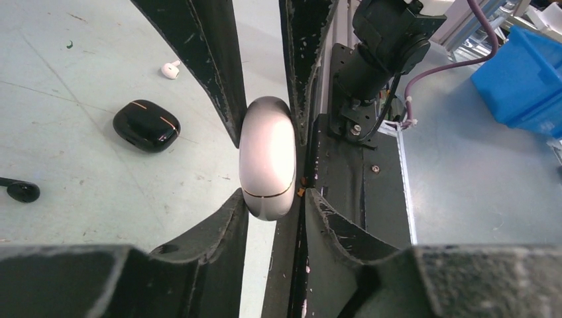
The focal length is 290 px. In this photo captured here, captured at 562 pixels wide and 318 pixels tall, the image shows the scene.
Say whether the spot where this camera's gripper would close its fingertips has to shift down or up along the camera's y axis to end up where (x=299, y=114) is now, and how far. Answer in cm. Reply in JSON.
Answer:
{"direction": "up", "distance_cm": 3.6}

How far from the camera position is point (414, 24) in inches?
11.22

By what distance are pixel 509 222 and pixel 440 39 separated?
43.8cm

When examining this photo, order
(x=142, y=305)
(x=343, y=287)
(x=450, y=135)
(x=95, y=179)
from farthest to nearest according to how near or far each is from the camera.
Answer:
(x=450, y=135) → (x=95, y=179) → (x=343, y=287) → (x=142, y=305)

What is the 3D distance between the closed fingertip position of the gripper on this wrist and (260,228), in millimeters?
123

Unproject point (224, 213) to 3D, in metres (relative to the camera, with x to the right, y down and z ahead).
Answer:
(-0.022, 0.020, 0.108)

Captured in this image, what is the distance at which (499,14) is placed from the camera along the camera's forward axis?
2.155ft

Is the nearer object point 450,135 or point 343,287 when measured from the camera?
point 343,287

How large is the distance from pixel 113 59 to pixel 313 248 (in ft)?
1.008

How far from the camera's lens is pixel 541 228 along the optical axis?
16.11 inches

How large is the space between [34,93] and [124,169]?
0.357 feet

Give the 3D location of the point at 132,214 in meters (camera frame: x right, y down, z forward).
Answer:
(-0.122, 0.044, 0.229)

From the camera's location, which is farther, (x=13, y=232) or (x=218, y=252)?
(x=13, y=232)

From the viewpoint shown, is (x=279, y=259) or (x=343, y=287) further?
(x=279, y=259)

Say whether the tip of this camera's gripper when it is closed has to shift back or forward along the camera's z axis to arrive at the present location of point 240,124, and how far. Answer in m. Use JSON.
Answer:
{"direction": "back", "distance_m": 0.026}

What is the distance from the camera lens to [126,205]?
23.0cm

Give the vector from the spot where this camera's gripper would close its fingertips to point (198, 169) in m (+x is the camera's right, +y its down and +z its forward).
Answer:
(-0.078, -0.009, 0.121)

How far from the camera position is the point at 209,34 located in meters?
0.089

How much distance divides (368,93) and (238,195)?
30.1 cm

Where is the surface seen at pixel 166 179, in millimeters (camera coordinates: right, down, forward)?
(-104, 17, 254)

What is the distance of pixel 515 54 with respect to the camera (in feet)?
1.654

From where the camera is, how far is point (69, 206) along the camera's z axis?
0.215m

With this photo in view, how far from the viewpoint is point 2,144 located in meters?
0.222

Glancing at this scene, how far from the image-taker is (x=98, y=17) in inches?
12.85

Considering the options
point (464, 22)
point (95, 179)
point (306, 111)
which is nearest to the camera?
point (306, 111)

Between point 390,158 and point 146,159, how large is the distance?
0.284m

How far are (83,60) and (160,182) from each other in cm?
15.9
